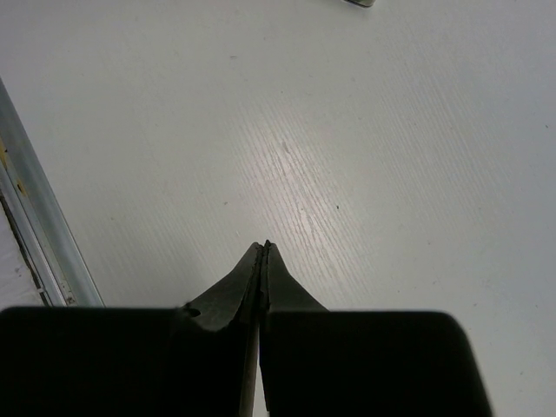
From the spot at (43, 80), how far is the spot at (275, 264)? (in cm)

32.2 cm.

Tell me how far into the scene the spot at (222, 188) sits, measured from the camera. (in cm)

32.0 cm.

Which one is less deep in the scene, the spot at (220, 72) or the spot at (275, 264)?

The spot at (275, 264).

How far apart, point to point, are the spot at (220, 72) and the spot at (357, 31)? (in cm)

15.1 cm.

is the spot at (276, 261) behind the spot at (302, 213) depth-wise

No.

How far does the spot at (357, 31) lie from the point of view of this shot? (in cm)

35.3 cm.

Please report the distance between the lens and the spot at (43, 80). (in cm)

31.0 cm.

How far are the spot at (222, 188) and the spot at (302, 213) from each other? (in cm)

7.9 cm.

